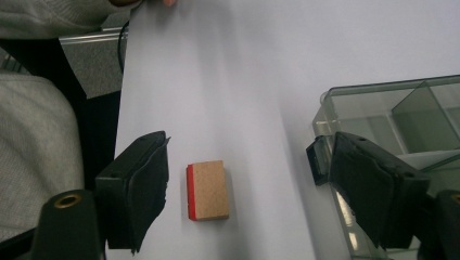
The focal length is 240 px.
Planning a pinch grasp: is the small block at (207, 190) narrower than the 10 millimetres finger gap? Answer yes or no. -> no
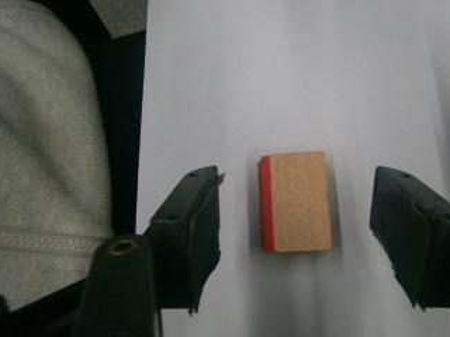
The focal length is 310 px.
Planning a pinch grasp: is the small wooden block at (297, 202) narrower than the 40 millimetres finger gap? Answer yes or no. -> yes
